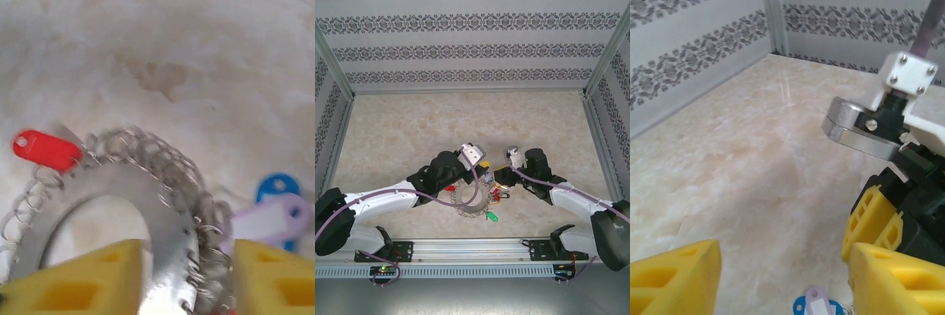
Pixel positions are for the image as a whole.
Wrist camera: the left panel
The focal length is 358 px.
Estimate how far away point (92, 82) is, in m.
0.285
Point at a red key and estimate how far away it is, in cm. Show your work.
Pixel: (44, 149)
Opposite edges: (13, 138), (79, 161)
Size in pixels = √((79 − 13)² + (161 − 138)²) = 70 px
Physical size ≈ 5.1 cm
Distance from the camera = focal length × physical size / size in pixels = 358 × 5.1 / 70 = 26.1 cm
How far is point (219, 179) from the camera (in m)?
0.199
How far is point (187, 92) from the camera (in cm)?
23.7
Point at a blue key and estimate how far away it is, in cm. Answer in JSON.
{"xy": [277, 187], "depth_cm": 18.2}
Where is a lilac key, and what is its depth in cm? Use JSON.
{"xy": [272, 218], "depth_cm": 17.6}
